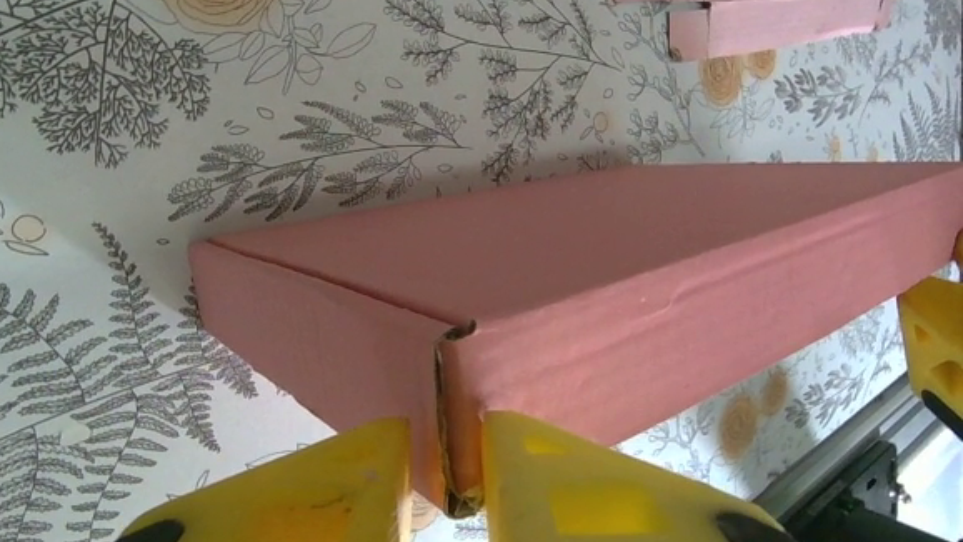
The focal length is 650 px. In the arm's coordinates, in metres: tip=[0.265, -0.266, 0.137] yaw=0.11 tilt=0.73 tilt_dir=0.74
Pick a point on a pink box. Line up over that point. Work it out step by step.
Pink box: pixel (647, 292)
Going straight down, the gripper lands at: (382, 410)
Offset right in the image ≈ 0.038 m
Offset up in the image ≈ 0.019 m
Image right, in the arm's axes = (cos(yaw), sin(yaw)) = (cos(0.11), sin(0.11)) = (0.994, 0.110)
Image up, in the arm's axes = (-sin(yaw), cos(yaw)) = (-0.110, 0.994)
Move = offset right * image right + offset up * image up = 0.038 * (0.994, 0.110) + 0.019 * (-0.110, 0.994) = (0.036, 0.023) m
New position = tip + move = (0.265, -0.266) + (0.036, 0.023) = (0.301, -0.243) m
Distance to move = sqrt(0.036^2 + 0.023^2) = 0.043 m
Lined up before moving (within 0.02 m)? 0.043 >= 0.02, so no
